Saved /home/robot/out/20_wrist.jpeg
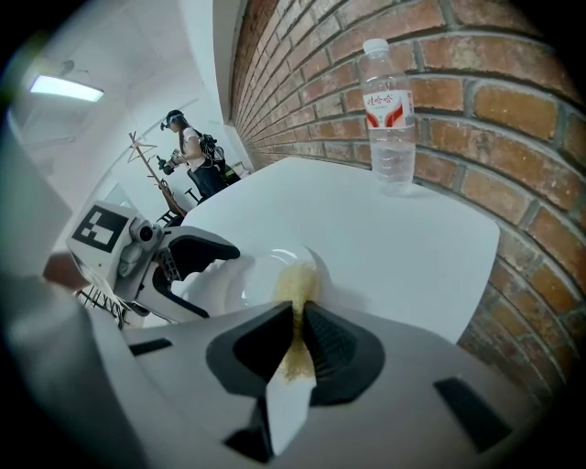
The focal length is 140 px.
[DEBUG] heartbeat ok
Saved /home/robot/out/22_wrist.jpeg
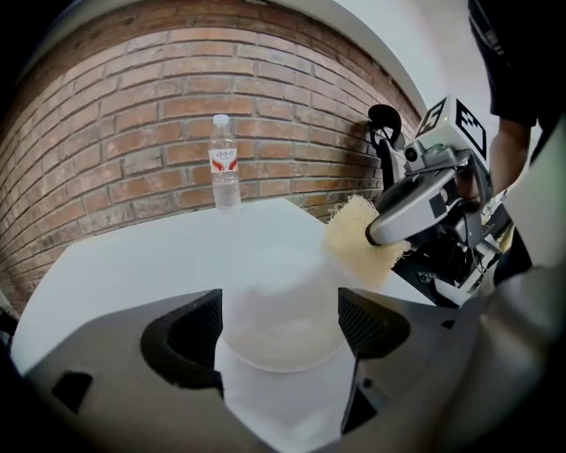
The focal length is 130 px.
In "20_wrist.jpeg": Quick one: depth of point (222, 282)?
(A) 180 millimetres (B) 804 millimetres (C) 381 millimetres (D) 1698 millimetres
(A)
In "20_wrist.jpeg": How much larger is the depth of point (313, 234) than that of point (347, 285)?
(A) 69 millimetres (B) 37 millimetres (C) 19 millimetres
(A)
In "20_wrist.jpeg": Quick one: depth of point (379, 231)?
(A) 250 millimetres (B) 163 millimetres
(B)
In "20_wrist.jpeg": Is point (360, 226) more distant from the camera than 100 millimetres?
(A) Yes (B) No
(A)
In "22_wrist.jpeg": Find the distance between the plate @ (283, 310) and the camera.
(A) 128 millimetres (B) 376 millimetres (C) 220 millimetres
(A)
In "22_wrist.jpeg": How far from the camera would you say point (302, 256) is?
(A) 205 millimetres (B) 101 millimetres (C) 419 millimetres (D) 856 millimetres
(A)
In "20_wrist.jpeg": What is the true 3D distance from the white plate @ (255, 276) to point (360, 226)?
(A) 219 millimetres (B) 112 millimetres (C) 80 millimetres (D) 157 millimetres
(D)
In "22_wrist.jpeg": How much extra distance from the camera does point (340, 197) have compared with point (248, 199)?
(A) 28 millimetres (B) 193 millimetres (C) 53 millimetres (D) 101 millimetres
(B)
